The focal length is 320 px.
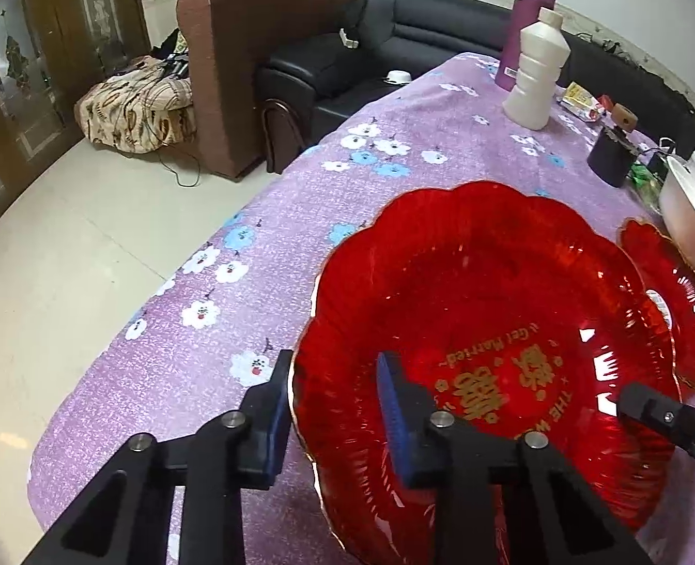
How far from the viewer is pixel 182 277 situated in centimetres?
16.8

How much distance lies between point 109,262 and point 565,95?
5.216ft

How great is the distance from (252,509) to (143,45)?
134.72 inches

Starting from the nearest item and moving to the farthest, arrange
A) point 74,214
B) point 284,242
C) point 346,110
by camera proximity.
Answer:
point 284,242 → point 346,110 → point 74,214

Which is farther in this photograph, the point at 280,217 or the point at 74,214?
the point at 74,214

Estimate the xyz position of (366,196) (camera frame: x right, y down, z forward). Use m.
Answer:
(0.013, -0.056, 0.203)

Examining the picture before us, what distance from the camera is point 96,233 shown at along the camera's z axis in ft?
3.907

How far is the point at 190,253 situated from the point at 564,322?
4.067 ft

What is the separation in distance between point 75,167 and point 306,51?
1.832 meters

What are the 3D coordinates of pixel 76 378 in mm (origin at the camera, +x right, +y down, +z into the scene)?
(-992, 362, 819)

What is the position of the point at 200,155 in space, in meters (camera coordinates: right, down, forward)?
(-0.681, -0.588, 1.291)

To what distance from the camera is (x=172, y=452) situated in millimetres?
68

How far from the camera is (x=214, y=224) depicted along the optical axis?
4.015 feet

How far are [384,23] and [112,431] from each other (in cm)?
160.8

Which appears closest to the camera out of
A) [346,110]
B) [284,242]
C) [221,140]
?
[284,242]

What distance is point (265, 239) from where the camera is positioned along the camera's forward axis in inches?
7.15

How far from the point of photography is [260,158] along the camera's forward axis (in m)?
1.399

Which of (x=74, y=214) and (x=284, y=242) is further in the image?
(x=74, y=214)

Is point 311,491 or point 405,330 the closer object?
point 311,491

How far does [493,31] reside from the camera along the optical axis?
0.930 m

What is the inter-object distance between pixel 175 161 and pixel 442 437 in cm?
179.9

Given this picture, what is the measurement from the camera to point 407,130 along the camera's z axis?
0.825ft

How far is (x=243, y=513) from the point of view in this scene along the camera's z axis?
0.102m
